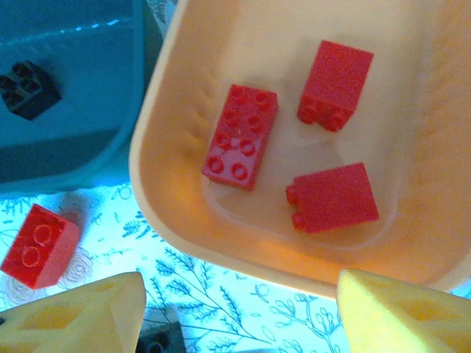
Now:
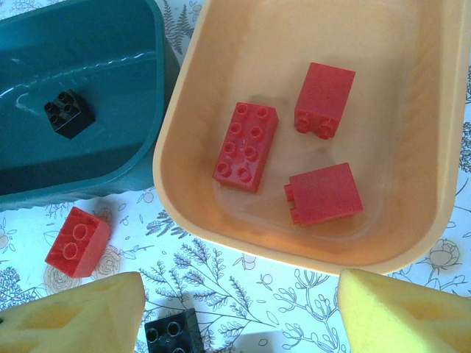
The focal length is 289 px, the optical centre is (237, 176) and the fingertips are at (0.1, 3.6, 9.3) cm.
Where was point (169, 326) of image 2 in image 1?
[150, 347]
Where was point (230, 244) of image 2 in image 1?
[221, 261]
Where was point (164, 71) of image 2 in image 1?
[143, 43]
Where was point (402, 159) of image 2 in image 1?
[420, 158]
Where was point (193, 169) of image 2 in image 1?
[177, 165]
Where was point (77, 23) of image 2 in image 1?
out of view
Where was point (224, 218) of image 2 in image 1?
[213, 223]
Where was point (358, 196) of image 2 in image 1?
[373, 203]
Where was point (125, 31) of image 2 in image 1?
out of view
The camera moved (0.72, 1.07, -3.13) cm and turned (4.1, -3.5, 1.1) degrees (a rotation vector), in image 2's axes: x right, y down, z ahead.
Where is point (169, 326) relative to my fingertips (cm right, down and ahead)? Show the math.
Same point in image 1: (150, 347)
Lens distortion: small
Corrected for the turn = (150, 347) rotated by (-4.1, 3.5, -1.1) degrees = (169, 375)
Shift in y = 375 - 326 = 49 px
Pixels from centre = 375 - 176 = 199 px
Depth = (focal length * move down - pixels from centre * move ahead) / shift = (289 * 1.07 - 199 * (-3.13)) / 49 = (309.23 - (-622.87)) / 49 = 932.1 / 49 = 19.0 cm
Right of the camera: about -4.6 cm
Down from the camera: about 10.0 cm
From the fingertips = (right, down, depth) - fingertips = (-4.6, 10.0, 19.0) - (0.1, 3.6, 9.3) = (-4.7, 6.4, 9.7) cm
Between the fingers? no
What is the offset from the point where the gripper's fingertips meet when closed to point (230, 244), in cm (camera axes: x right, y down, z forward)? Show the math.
Same point in image 1: (221, 261)
Lens distortion: small
Corrected for the turn = (221, 261) rotated by (-4.1, 3.5, -1.1) degrees = (240, 284)
Shift in y = 284 - 244 = 40 px
Pixels from centre = 284 - 176 = 108 px
Depth = (focal length * move down - pixels from centre * move ahead) / shift = (289 * 1.07 - 108 * (-3.13)) / 40 = (309.23 - (-338.04)) / 40 = 647.27 / 40 = 16.2 cm
Right of the camera = (x - centre x) * depth / focal length = (230 - 237) * 16.2 / 289 = -0.4 cm
Down from the camera = (y - centre y) * depth / focal length = (244 - 176) * 16.2 / 289 = 3.8 cm
From the fingertips = (right, down, depth) - fingertips = (-0.4, 3.8, 16.2) - (0.1, 3.6, 9.3) = (-0.5, 0.2, 6.9) cm
Between the fingers? no
